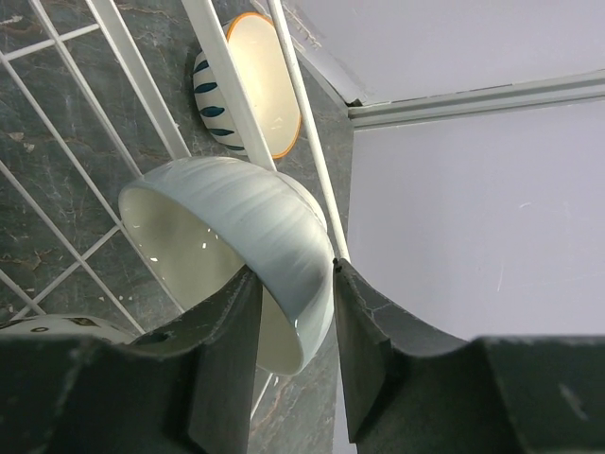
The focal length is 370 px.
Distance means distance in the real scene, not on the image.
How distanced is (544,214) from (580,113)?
5.92 inches

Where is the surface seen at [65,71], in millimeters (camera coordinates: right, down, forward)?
(-136, -90, 209)

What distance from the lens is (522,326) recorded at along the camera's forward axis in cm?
50.1

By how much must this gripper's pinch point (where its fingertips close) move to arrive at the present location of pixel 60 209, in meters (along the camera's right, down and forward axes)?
(-0.135, -0.027, 0.058)

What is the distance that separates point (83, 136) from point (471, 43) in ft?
1.432

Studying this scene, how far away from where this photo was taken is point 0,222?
7.18 inches

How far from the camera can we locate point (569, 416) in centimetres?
3.1

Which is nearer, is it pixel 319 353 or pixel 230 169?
pixel 230 169

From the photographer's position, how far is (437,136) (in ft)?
1.969

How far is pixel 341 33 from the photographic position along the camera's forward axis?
44.0cm

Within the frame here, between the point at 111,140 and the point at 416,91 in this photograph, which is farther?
the point at 416,91

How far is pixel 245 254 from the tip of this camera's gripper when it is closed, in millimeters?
33

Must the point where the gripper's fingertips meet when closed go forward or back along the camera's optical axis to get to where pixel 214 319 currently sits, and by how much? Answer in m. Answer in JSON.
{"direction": "back", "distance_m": 0.063}

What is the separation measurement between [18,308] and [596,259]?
1.987 feet

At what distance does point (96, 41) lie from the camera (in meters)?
0.225

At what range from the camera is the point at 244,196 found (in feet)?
0.436

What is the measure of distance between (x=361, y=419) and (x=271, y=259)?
6.4cm

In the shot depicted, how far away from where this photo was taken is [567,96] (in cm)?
51.2

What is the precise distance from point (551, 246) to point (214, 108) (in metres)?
0.484

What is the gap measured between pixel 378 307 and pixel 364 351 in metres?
0.024

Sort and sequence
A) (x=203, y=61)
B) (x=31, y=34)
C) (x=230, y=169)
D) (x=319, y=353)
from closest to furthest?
(x=230, y=169)
(x=31, y=34)
(x=203, y=61)
(x=319, y=353)

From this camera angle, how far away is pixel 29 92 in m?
0.193

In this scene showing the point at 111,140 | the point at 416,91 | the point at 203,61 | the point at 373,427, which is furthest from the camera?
the point at 416,91

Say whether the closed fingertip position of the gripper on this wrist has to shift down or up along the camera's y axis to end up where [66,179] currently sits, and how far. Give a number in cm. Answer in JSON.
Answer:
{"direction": "up", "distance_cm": 4.5}

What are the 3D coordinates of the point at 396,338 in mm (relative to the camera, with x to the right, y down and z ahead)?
(19, 22, 73)

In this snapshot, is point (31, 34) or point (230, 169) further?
point (31, 34)

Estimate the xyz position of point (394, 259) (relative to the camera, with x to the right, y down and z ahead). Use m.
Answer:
(0.148, 0.051, 0.594)
